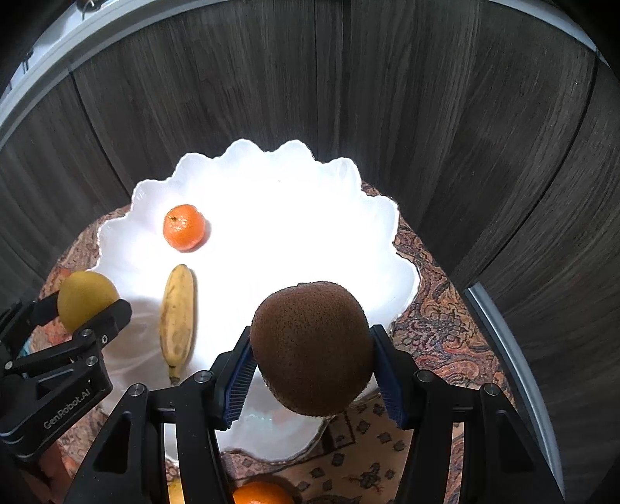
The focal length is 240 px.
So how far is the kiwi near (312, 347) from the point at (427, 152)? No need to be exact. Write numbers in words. Twenty-eight centimetres
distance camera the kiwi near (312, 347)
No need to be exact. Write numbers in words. Nine centimetres
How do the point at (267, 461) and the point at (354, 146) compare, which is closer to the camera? The point at (267, 461)
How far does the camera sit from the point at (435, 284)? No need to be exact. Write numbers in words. Twenty-one centimetres
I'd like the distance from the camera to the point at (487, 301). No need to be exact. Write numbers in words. Twenty-five centimetres
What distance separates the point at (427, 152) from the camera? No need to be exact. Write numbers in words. Twenty-five centimetres
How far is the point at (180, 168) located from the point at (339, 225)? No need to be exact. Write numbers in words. Eighteen centimetres
